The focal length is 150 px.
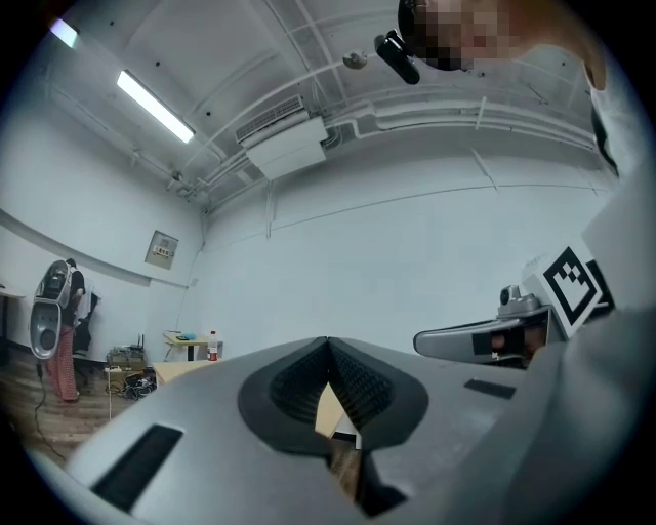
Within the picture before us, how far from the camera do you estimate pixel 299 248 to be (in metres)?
1.635

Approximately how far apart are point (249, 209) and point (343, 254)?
5.856ft

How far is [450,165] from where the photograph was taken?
50.75 inches

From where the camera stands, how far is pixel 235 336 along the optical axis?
62.98 inches

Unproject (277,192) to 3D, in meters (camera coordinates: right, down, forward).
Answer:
(-0.732, -1.045, 2.146)

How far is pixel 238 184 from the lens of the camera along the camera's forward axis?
234.9 cm

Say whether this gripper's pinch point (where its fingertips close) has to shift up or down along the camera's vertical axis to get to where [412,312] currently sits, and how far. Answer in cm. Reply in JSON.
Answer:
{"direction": "down", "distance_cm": 33.3}

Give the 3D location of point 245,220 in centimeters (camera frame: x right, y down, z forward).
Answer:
(-124.3, -63.4, 219.1)

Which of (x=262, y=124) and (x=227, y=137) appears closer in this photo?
(x=262, y=124)

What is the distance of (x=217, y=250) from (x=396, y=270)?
260.0cm

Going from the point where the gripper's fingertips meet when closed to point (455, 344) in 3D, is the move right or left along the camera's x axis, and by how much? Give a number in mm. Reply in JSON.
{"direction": "right", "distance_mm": 107}

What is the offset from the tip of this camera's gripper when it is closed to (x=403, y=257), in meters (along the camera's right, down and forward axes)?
(0.639, -0.088, 1.111)

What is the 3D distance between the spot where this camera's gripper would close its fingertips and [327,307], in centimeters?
126.6

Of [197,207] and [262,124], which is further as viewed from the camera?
[197,207]

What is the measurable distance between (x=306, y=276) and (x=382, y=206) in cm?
102.0

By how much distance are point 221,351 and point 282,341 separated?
1.028m

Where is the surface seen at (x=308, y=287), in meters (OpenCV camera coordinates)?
(-0.174, 0.245, 1.457)

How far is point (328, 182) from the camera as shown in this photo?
1828mm

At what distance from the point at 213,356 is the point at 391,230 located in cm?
167.8

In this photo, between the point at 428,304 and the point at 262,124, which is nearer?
the point at 428,304

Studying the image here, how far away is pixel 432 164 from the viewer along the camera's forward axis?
4.524 feet

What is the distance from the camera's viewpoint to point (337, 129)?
64.06 inches

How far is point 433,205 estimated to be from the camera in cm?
124.9

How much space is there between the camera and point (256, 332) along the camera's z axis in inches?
59.32

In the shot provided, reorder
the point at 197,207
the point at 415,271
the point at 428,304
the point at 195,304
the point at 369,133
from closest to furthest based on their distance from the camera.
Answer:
the point at 428,304 → the point at 415,271 → the point at 369,133 → the point at 195,304 → the point at 197,207

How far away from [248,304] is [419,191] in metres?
2.224

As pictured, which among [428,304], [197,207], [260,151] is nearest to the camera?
[428,304]
